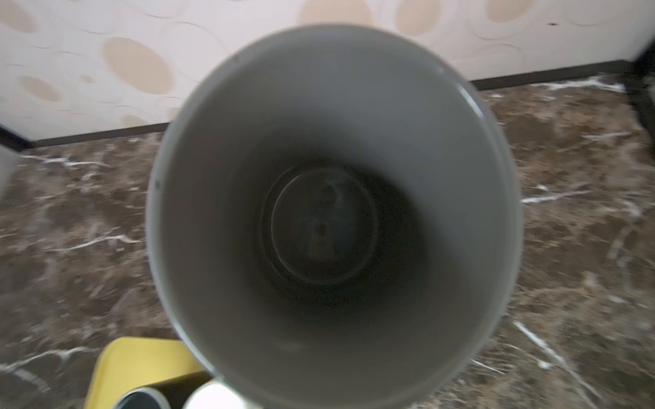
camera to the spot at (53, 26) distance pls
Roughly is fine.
Around 39 centimeters.
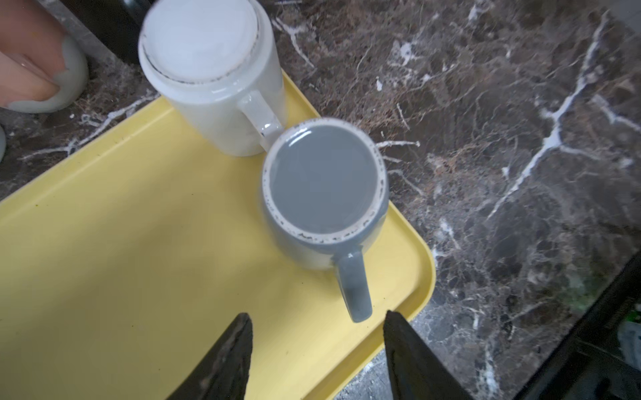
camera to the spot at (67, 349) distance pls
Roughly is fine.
Around 17 centimeters.
